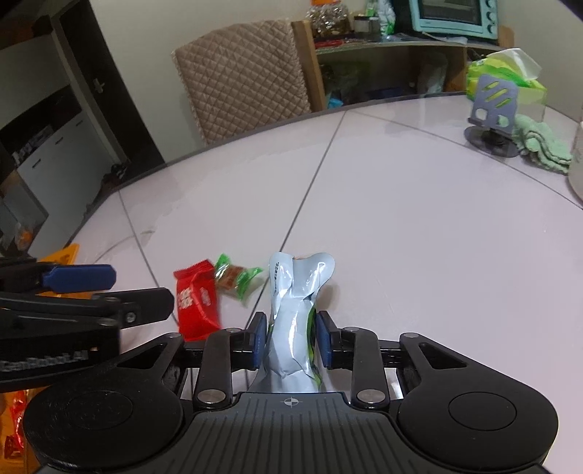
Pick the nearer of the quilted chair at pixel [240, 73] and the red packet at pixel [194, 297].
red packet
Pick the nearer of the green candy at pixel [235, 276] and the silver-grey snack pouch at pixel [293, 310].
silver-grey snack pouch
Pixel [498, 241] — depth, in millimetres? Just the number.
192
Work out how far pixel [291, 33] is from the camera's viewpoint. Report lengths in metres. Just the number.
0.72
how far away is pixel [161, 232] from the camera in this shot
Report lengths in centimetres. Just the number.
31
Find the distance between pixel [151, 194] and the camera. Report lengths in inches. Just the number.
15
